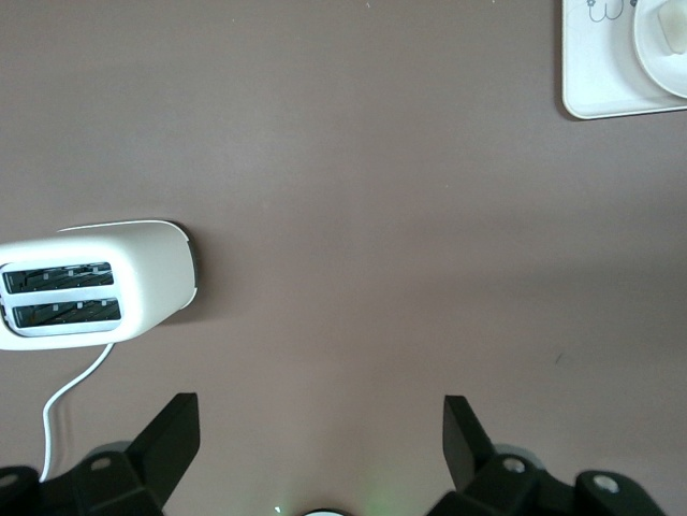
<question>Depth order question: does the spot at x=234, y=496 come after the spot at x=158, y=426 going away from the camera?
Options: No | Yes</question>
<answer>Yes</answer>
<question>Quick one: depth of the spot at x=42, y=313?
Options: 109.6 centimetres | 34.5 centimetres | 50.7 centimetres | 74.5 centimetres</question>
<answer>50.7 centimetres</answer>
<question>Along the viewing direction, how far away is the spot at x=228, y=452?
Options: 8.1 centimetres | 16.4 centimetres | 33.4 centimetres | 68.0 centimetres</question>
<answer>68.0 centimetres</answer>
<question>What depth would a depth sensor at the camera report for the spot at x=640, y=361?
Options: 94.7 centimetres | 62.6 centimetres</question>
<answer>62.6 centimetres</answer>
